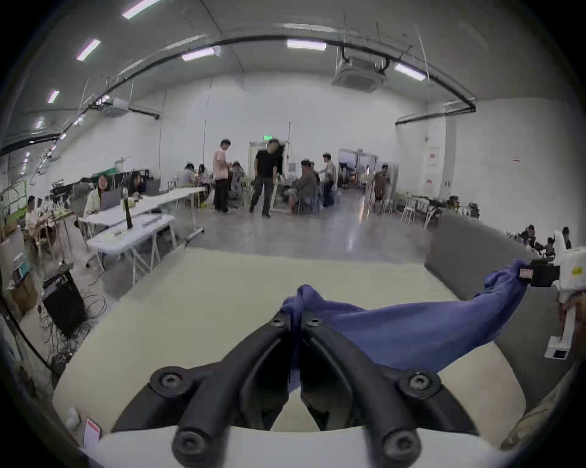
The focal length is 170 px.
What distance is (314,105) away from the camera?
5.490 m

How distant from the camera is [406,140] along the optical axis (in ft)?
19.166

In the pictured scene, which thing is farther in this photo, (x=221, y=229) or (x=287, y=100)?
(x=287, y=100)

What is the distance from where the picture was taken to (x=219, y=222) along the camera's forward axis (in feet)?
10.736

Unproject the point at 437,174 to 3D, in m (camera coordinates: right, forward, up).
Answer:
(6.043, 5.349, 2.525)

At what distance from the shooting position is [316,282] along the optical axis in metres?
0.961

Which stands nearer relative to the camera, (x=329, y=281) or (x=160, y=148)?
(x=329, y=281)

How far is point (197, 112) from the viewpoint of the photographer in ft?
17.494

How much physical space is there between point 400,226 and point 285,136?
201.68 inches

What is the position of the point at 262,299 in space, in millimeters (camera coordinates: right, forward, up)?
(-148, 795, -313)

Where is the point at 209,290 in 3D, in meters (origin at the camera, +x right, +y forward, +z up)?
(-0.433, 0.801, -0.287)

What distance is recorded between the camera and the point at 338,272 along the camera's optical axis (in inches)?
42.05

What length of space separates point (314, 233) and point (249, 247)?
4.216 ft

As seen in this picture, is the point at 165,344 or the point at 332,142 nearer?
the point at 165,344

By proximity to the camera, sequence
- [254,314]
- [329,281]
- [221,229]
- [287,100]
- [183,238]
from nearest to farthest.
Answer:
[254,314], [329,281], [183,238], [221,229], [287,100]

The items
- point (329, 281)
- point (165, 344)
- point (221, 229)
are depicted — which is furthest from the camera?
point (221, 229)

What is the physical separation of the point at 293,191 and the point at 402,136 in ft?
19.984

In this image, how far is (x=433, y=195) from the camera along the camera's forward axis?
5.741 meters

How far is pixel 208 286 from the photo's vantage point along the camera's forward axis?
0.828 metres

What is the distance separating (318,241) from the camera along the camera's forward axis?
285.5 cm

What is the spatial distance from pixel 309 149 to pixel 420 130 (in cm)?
538.4

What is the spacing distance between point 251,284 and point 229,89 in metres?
7.737

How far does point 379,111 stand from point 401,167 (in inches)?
101.89
